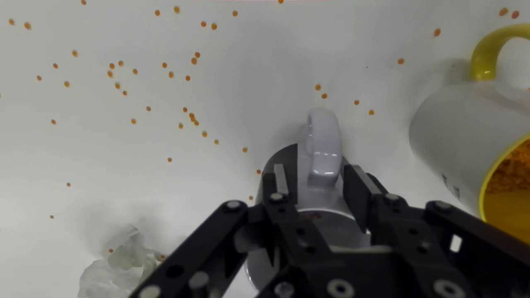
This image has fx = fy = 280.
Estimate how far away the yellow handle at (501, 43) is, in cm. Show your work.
Actual size ≈ 4.6 cm
Endpoints: (470, 78), (520, 23)
Apparent size = √((520 − 470)² + (78 − 23)²) = 74 px
Depth = focal length × actual size ÷ apparent size = 280 × 4.6 ÷ 74 = 17.4 cm
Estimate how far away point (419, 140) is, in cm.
22.0
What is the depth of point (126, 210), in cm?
29.8
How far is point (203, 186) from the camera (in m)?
0.28
